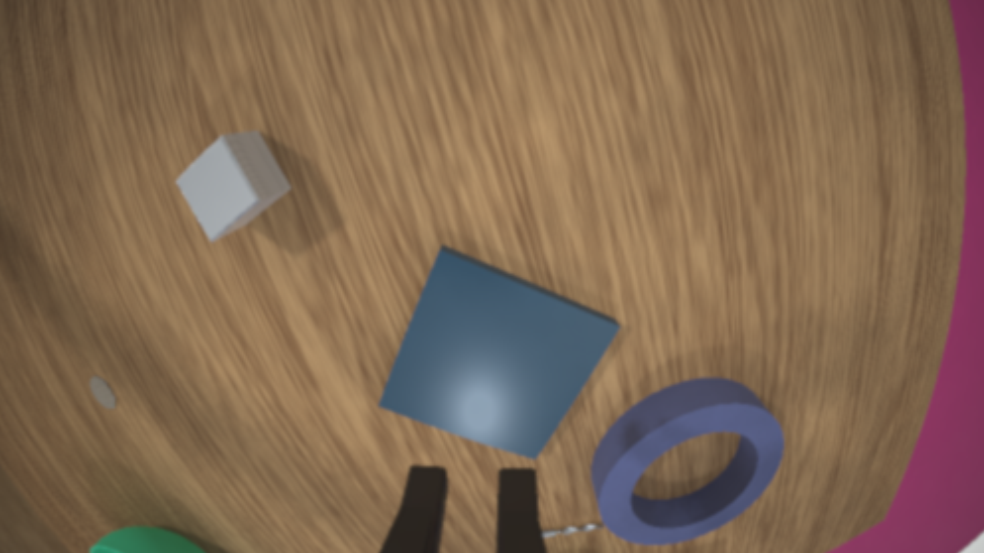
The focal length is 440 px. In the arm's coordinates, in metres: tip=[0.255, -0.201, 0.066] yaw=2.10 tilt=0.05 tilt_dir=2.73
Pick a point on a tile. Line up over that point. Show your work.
Tile: at (493, 355)
Spot straight below the gripper: (480, 326)
Gap right in the image ~ 0.004 m
Gap up in the image ~ -0.014 m
Image right, in the arm's axes = (cos(yaw), sin(yaw)) = (cos(2.10), sin(2.10)) = (-0.505, 0.863)
Image up, in the arm's axes = (-sin(yaw), cos(yaw)) = (-0.863, -0.505)
Move = gap right * image right + gap up * image up = 0.004 * (-0.505, 0.863) + (-0.014) * (-0.863, -0.505) = (0.010, 0.011) m
Goal = tip + move = (0.255, -0.201) + (0.010, 0.011) = (0.265, -0.190) m
Length of the move = sqrt(0.010**2 + 0.011**2) = 0.015 m
Lined up to begin with (within 0.02 m)? 0.015 < 0.02, so yes
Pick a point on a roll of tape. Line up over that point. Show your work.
Roll of tape: at (670, 427)
Spot straight below the gripper: (480, 326)
Gap right in the image ~ 0.086 m
Gap up in the image ~ -0.047 m
Image right, in the arm's axes = (cos(yaw), sin(yaw)) = (cos(2.10), sin(2.10)) = (-0.505, 0.863)
Image up, in the arm's axes = (-sin(yaw), cos(yaw)) = (-0.863, -0.505)
Move = gap right * image right + gap up * image up = 0.086 * (-0.505, 0.863) + (-0.047) * (-0.863, -0.505) = (-0.003, 0.098) m
Goal = tip + move = (0.255, -0.201) + (-0.003, 0.098) = (0.252, -0.103) m
Length of the move = sqrt((-0.003)**2 + 0.098**2) = 0.098 m
Lined up to begin with (within 0.02 m)? 0.098 >= 0.02, so no
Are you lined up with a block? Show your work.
Block: at (232, 183)
Spot straight below the gripper: (480, 326)
Gap right in the image ~ -0.091 m
Gap up in the image ~ 0.068 m
Image right, in the arm's axes = (cos(yaw), sin(yaw)) = (cos(2.10), sin(2.10)) = (-0.505, 0.863)
Image up, in the arm's axes = (-sin(yaw), cos(yaw)) = (-0.863, -0.505)
Move = gap right * image right + gap up * image up = -0.091 * (-0.505, 0.863) + 0.068 * (-0.863, -0.505) = (-0.013, -0.113) m
Goal = tip + move = (0.255, -0.201) + (-0.013, -0.113) = (0.242, -0.314) m
Length of the move = sqrt((-0.013)**2 + (-0.113)**2) = 0.114 m
Lined up (within 0.02 m)? 0.114 >= 0.02, so no
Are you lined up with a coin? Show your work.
Coin: at (103, 393)
Spot straight below the gripper: (480, 326)
Gap right in the image ~ -0.263 m
Gap up in the image ~ -0.057 m
Image right, in the arm's axes = (cos(yaw), sin(yaw)) = (cos(2.10), sin(2.10)) = (-0.505, 0.863)
Image up, in the arm's axes = (-sin(yaw), cos(yaw)) = (-0.863, -0.505)
Move = gap right * image right + gap up * image up = -0.263 * (-0.505, 0.863) + (-0.057) * (-0.863, -0.505) = (0.182, -0.198) m
Goal = tip + move = (0.255, -0.201) + (0.182, -0.198) = (0.437, -0.399) m
Length of the move = sqrt(0.182**2 + (-0.198)**2) = 0.269 m
Lined up (within 0.02 m)? 0.269 >= 0.02, so no
